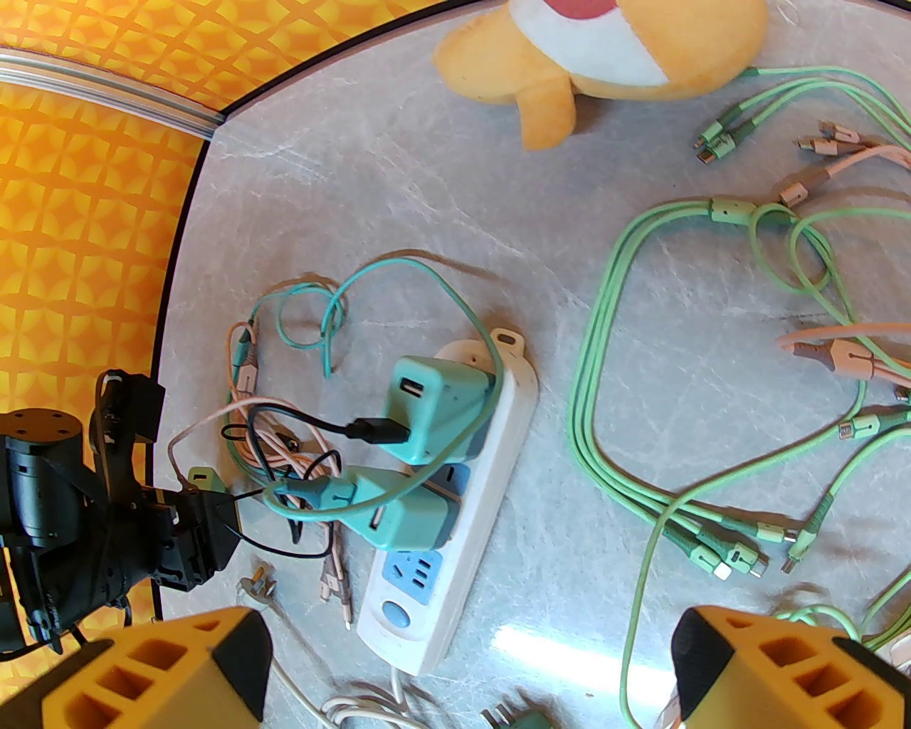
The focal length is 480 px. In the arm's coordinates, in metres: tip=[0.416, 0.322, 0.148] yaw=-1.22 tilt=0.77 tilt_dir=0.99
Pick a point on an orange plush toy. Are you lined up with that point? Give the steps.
Orange plush toy: at (532, 54)
Going straight down, the gripper lands at: (615, 521)
Offset right in the picture: about -0.004 m
Offset up in the picture: about 0.220 m
Picture right, in the arm's axes = (cos(yaw), sin(yaw)) = (cos(-1.22), sin(-1.22)) = (0.344, -0.939)
Picture up, in the arm's axes = (-sin(yaw), cos(yaw)) = (0.939, 0.344)
Move = offset right * picture right + offset up * picture up = -0.004 * (0.344, -0.939) + 0.220 * (0.939, 0.344) = (0.205, 0.079) m
Target = tip + move = (0.416, 0.322) + (0.205, 0.079) = (0.621, 0.401) m
Distance to move = sqrt(0.205^2 + 0.079^2) = 0.220 m
Lined up (within 0.02 m)? 0.220 >= 0.02, so no
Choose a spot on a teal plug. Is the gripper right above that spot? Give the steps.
Teal plug: at (435, 399)
Going straight down, the gripper lands at: (615, 521)
Offset right in the picture: about -0.051 m
Offset up in the picture: about 0.056 m
Picture right, in the arm's axes = (cos(yaw), sin(yaw)) = (cos(-1.22), sin(-1.22)) = (0.344, -0.939)
Picture up, in the arm's axes = (-sin(yaw), cos(yaw)) = (0.939, 0.344)
Move = offset right * picture right + offset up * picture up = -0.051 * (0.344, -0.939) + 0.056 * (0.939, 0.344) = (0.035, 0.067) m
Target = tip + move = (0.416, 0.322) + (0.035, 0.067) = (0.451, 0.389) m
Distance to move = sqrt(0.035^2 + 0.067^2) = 0.076 m
Lined up (within 0.02 m)? 0.076 >= 0.02, so no
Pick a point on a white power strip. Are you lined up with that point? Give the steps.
White power strip: at (415, 596)
Going straight down, the gripper lands at: (615, 521)
Offset right in the picture: about -0.099 m
Offset up in the picture: about -0.043 m
Picture right, in the arm's axes = (cos(yaw), sin(yaw)) = (cos(-1.22), sin(-1.22)) = (0.344, -0.939)
Picture up, in the arm's axes = (-sin(yaw), cos(yaw)) = (0.939, 0.344)
Move = offset right * picture right + offset up * picture up = -0.099 * (0.344, -0.939) + (-0.043) * (0.939, 0.344) = (-0.074, 0.078) m
Target = tip + move = (0.416, 0.322) + (-0.074, 0.078) = (0.342, 0.400) m
Distance to move = sqrt((-0.074)^2 + 0.078^2) = 0.108 m
Lined up (within 0.02 m)? 0.108 >= 0.02, so no
